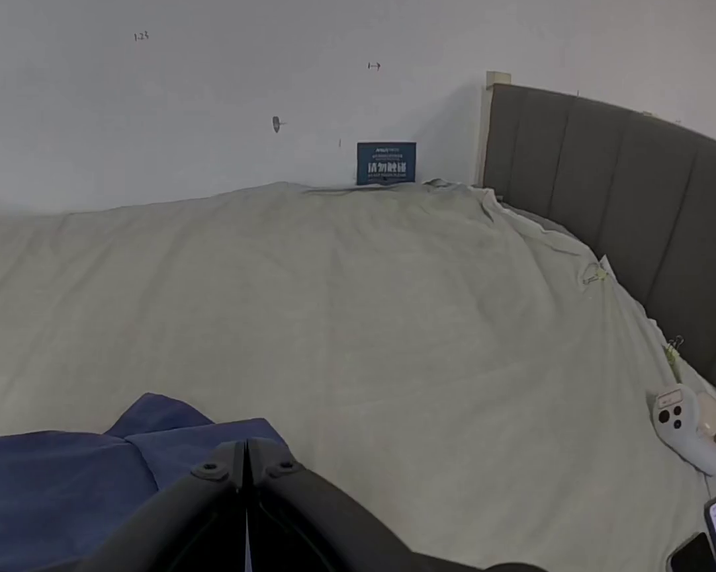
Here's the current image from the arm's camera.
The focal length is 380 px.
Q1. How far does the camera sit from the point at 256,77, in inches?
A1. 33.8 inches

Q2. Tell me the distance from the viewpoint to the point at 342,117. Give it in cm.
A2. 96.8 centimeters

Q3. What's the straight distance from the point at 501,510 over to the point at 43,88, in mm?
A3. 1295 millimeters

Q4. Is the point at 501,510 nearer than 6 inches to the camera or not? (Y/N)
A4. N

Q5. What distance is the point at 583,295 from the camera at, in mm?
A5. 551 millimeters

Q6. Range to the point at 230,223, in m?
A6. 0.749 meters

